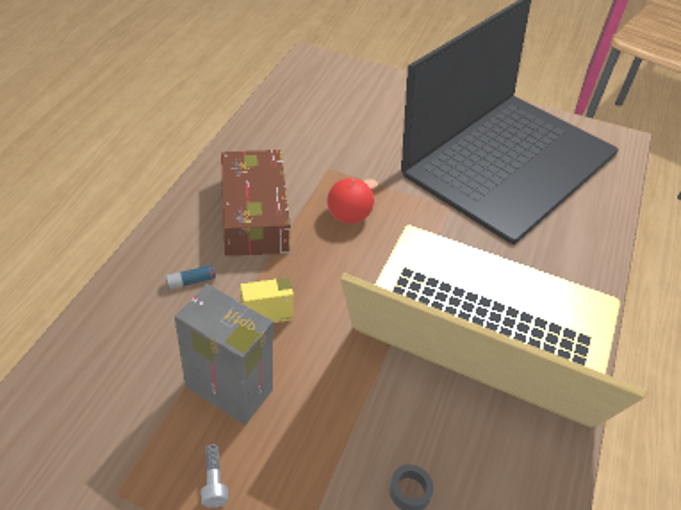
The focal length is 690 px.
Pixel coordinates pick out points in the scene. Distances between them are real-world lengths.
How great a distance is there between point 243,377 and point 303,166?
502 mm

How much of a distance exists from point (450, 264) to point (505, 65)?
1.422ft

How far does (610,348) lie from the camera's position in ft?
3.183

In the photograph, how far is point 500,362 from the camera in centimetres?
81.6

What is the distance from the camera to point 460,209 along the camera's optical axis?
1132 mm

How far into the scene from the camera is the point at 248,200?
3.388 feet

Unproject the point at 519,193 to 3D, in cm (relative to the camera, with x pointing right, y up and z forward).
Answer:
(28.7, 10.2, 116.2)

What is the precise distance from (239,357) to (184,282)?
0.874 feet

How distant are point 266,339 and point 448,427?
0.260 meters

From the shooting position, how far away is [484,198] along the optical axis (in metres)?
1.147

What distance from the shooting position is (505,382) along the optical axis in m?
0.883

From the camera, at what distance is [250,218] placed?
3.308 feet

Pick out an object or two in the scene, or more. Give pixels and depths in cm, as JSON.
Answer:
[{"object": "bolt", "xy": [214, 485], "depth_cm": 77.5}, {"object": "box", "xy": [254, 204], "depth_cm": 102.9}]

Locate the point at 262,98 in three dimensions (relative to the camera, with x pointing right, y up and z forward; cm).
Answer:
(-15.0, 30.0, 130.8)

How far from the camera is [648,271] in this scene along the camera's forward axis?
7.442ft
